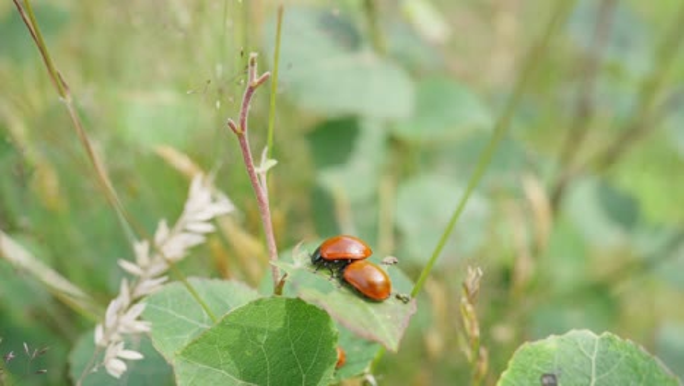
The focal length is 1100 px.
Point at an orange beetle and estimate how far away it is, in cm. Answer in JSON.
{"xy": [369, 279], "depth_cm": 20.3}
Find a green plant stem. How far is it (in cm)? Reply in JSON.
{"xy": [275, 84], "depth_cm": 21.7}
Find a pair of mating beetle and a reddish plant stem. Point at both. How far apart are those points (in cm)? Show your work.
Pair of mating beetle: at (354, 265), depth ≈ 21.0 cm
Reddish plant stem: at (252, 168), depth ≈ 19.7 cm
Difference in the image plane ≈ 2.6 cm
Depth difference = 21.0 - 19.7 = 1.3 cm
Straight-line distance = √(difference in the image plane² + depth difference²) = √(2.6² + 1.3²) = 2.9 cm
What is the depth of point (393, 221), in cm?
39.4
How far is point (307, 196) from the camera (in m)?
0.405
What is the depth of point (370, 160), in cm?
39.8
